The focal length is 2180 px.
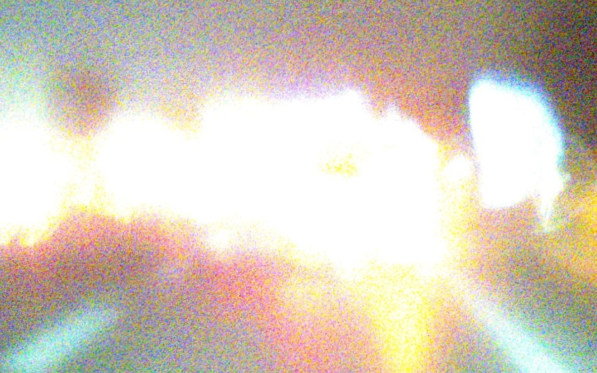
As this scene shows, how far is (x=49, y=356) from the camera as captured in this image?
1653 cm

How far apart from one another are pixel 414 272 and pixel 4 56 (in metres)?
25.1

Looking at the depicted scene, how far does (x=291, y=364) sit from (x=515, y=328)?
12.7ft

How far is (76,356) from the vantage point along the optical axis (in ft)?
55.8

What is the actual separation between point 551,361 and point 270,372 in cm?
235

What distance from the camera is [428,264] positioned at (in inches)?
1047

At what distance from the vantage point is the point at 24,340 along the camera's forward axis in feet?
58.5

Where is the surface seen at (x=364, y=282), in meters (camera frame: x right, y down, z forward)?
(0.81, 1.18, 26.84)

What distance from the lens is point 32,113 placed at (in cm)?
5006

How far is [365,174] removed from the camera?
26.7 meters

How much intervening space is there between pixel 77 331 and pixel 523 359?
369 centimetres

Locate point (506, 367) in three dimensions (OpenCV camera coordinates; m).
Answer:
(1.53, 1.32, 15.97)

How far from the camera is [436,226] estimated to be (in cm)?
2655

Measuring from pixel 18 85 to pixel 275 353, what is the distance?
3405 cm

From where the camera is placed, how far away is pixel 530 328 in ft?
64.7

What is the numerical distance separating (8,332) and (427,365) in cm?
375

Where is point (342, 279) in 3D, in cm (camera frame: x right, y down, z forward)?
(53, 112, 2655)

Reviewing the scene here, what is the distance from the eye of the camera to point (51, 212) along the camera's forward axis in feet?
165
